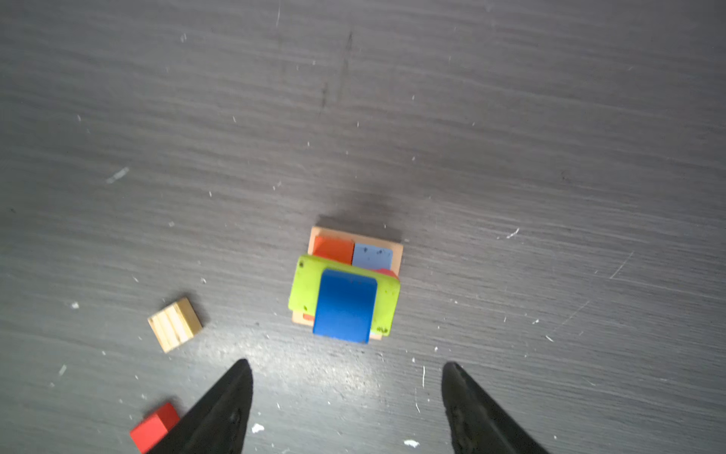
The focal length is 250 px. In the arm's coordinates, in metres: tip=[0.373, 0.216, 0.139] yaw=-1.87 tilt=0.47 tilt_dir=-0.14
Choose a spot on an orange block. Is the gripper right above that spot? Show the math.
Orange block: pixel (329, 248)
Where the gripper would land: (353, 332)
Error right in the image ≈ -0.021 m
Error up in the image ≈ 0.035 m
Image right, in the arm's axes = (cos(yaw), sin(yaw)) = (cos(-1.87), sin(-1.87)) = (-0.295, -0.956)
Image up, in the arm's axes = (-sin(yaw), cos(yaw)) = (0.956, -0.295)
Move = error right × image right + error up × image up = -0.021 × (-0.295, -0.956) + 0.035 × (0.956, -0.295) = (0.040, 0.010) m
Goal = tip + move = (0.373, 0.216) + (0.040, 0.010) = (0.413, 0.226) m
Length of the move = √(0.040² + 0.010²) = 0.041 m
Lined up (within 0.02 m)? 0.041 ≥ 0.02, so no
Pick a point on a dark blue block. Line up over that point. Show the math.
Dark blue block: pixel (346, 297)
Where the gripper would land: (353, 332)
Error right in the image ≈ -0.003 m
Error up in the image ≈ 0.017 m
Image right, in the arm's axes = (cos(yaw), sin(yaw)) = (cos(-1.87), sin(-1.87)) = (-0.295, -0.956)
Image up, in the arm's axes = (-sin(yaw), cos(yaw)) = (0.956, -0.295)
Move = error right × image right + error up × image up = -0.003 × (-0.295, -0.956) + 0.017 × (0.956, -0.295) = (0.017, -0.002) m
Goal = tip + move = (0.373, 0.216) + (0.017, -0.002) = (0.390, 0.214) m
Length of the move = √(0.017² + (-0.002)²) = 0.017 m
Lined up before moving (within 0.02 m)? 0.017 < 0.02, so yes
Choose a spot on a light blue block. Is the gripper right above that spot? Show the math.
Light blue block: pixel (371, 257)
Where the gripper would land: (353, 332)
Error right in the image ≈ 0.010 m
Error up in the image ≈ 0.029 m
Image right, in the arm's axes = (cos(yaw), sin(yaw)) = (cos(-1.87), sin(-1.87)) = (-0.295, -0.956)
Image up, in the arm's axes = (-sin(yaw), cos(yaw)) = (0.956, -0.295)
Move = error right × image right + error up × image up = 0.010 × (-0.295, -0.956) + 0.029 × (0.956, -0.295) = (0.025, -0.018) m
Goal = tip + move = (0.373, 0.216) + (0.025, -0.018) = (0.398, 0.198) m
Length of the move = √(0.025² + (-0.018)²) = 0.031 m
Lined up (within 0.02 m)? 0.031 ≥ 0.02, so no
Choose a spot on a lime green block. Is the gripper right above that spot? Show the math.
Lime green block: pixel (311, 265)
Where the gripper would land: (353, 332)
Error right in the image ≈ -0.025 m
Error up in the image ≈ 0.030 m
Image right, in the arm's axes = (cos(yaw), sin(yaw)) = (cos(-1.87), sin(-1.87)) = (-0.295, -0.956)
Image up, in the arm's axes = (-sin(yaw), cos(yaw)) = (0.956, -0.295)
Move = error right × image right + error up × image up = -0.025 × (-0.295, -0.956) + 0.030 × (0.956, -0.295) = (0.036, 0.015) m
Goal = tip + move = (0.373, 0.216) + (0.036, 0.015) = (0.409, 0.231) m
Length of the move = √(0.036² + 0.015²) = 0.039 m
Lined up (within 0.02 m)? 0.039 ≥ 0.02, so no
